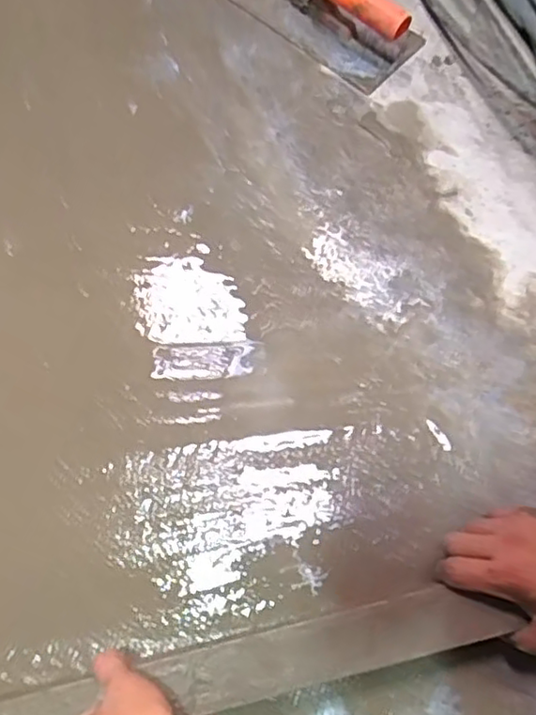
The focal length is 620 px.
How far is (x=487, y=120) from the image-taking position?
710 millimetres

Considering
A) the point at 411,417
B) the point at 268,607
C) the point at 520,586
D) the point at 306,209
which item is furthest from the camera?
the point at 306,209

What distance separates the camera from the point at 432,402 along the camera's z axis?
0.60 m

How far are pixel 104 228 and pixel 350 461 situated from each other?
35.1 centimetres

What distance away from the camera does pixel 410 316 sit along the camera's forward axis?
0.62m

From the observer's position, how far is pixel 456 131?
0.71 metres

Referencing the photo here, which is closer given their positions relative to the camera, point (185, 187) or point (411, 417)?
point (411, 417)

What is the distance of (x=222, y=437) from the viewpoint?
0.58 meters

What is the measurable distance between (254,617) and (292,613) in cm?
3.2

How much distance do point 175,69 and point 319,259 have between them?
310 mm

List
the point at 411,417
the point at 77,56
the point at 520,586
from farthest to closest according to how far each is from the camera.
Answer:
1. the point at 77,56
2. the point at 411,417
3. the point at 520,586

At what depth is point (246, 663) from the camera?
479mm

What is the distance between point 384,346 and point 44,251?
0.36 m

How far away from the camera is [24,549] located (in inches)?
21.88

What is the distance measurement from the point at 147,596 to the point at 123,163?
44.7cm

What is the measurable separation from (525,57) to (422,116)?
121 millimetres

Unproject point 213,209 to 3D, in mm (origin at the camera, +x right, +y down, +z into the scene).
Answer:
(-59, -160, 659)

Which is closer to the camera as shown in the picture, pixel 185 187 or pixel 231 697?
pixel 231 697

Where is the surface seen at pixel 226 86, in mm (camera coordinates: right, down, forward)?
(-49, -318, 716)

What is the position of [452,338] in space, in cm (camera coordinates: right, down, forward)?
(18.1, -1.9, 61.9)

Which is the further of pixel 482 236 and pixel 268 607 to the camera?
pixel 482 236

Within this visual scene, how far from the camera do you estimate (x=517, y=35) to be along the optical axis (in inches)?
27.20

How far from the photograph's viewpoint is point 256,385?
0.59m
